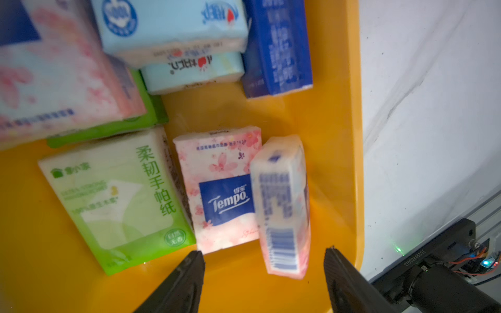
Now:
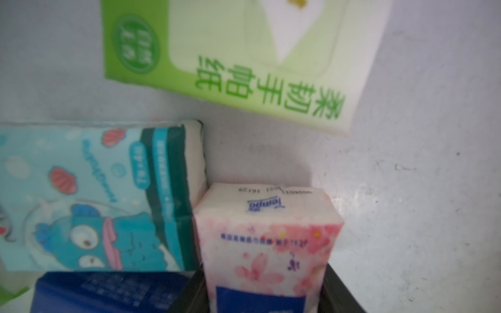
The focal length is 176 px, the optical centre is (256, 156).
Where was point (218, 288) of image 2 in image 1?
moved
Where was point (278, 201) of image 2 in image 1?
moved
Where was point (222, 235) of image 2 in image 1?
moved
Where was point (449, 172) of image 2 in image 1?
out of view
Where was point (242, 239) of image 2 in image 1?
moved
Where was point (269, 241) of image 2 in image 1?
moved
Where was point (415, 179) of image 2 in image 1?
out of view
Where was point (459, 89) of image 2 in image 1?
out of view
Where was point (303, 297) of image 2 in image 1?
moved
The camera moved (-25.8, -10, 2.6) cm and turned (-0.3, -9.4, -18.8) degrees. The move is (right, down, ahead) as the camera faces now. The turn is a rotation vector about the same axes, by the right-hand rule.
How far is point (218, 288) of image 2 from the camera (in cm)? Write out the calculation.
In image 1: it moved, so can't triangulate
Depth by eye ~ 6.3 cm
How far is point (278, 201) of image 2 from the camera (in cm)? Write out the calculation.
In image 1: it moved, so can't triangulate
Depth by eye ~ 6.3 cm
